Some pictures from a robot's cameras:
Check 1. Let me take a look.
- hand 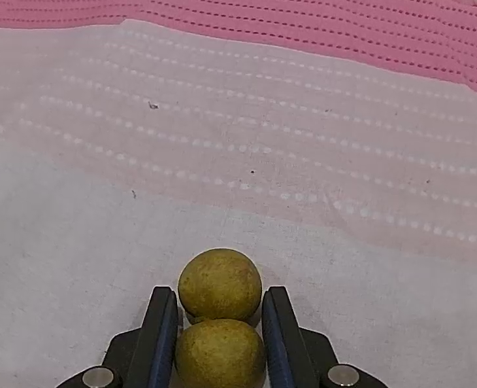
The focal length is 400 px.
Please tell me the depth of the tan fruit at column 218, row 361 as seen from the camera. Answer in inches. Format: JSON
{"result_in": 3.8}

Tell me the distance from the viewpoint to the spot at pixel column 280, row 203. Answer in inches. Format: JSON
{"result_in": 6.1}

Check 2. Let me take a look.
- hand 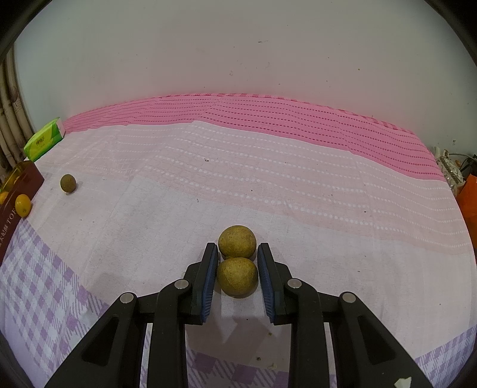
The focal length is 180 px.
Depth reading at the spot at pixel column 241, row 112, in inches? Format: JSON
{"result_in": 10.7}

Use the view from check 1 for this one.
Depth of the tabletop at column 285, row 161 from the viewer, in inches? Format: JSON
{"result_in": 6.7}

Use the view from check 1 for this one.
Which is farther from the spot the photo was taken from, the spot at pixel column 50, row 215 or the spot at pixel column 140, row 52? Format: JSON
{"result": "spot at pixel column 140, row 52"}

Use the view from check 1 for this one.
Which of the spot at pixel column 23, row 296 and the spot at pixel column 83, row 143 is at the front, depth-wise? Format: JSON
{"result": "spot at pixel column 23, row 296"}

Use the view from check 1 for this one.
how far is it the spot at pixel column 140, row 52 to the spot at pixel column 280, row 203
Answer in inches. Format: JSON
{"result_in": 5.1}

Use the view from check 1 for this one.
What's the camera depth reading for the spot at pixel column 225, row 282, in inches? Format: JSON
{"result_in": 4.3}

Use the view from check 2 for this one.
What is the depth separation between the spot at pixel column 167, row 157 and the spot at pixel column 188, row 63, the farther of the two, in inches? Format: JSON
{"result_in": 4.2}

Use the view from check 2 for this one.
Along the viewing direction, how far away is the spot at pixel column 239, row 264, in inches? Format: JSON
{"result_in": 3.9}

